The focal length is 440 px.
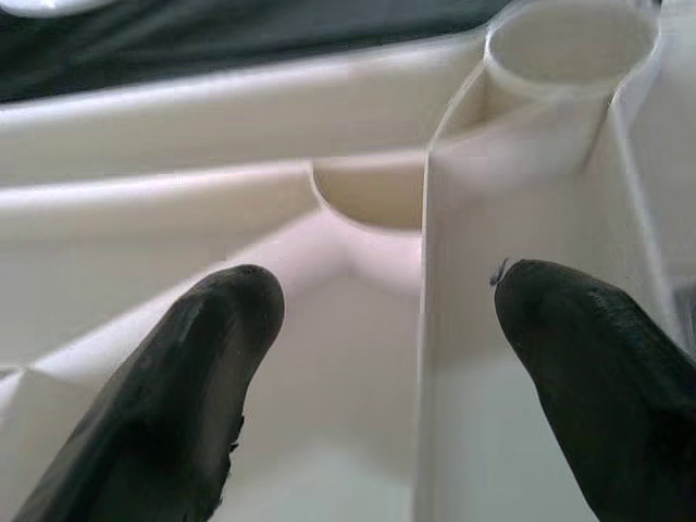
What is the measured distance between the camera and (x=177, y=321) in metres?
0.07

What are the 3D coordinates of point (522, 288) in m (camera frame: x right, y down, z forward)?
(0.034, 0.005, 0.088)

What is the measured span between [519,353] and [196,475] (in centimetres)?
6.5

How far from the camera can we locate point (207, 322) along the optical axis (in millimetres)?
70

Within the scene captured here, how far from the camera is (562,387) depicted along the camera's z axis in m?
0.08

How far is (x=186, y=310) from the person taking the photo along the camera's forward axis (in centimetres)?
7.2

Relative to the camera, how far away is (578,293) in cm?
7.3

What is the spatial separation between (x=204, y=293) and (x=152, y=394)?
2.3cm

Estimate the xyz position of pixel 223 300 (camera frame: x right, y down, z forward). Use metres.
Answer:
(-0.022, 0.007, 0.076)

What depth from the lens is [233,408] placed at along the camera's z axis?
76 millimetres

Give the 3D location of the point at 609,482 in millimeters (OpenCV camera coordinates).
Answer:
(38, 33, 66)

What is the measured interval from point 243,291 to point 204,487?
0.109 feet

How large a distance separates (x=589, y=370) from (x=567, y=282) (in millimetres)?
16

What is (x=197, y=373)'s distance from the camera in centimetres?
6.3

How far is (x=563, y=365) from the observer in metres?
0.07

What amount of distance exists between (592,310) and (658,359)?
0.01 meters

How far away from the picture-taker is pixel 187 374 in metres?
0.06
